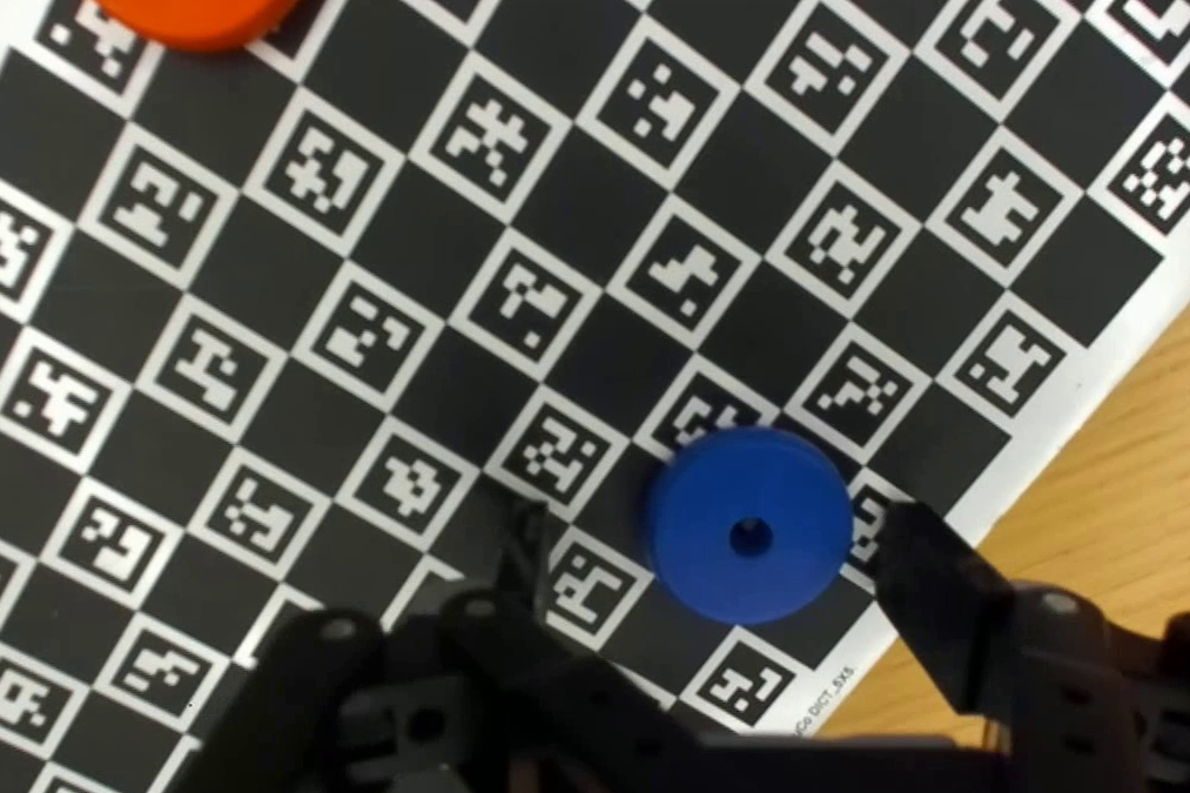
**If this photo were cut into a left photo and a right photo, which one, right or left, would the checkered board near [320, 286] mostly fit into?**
Left

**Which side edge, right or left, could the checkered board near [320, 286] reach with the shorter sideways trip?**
Left

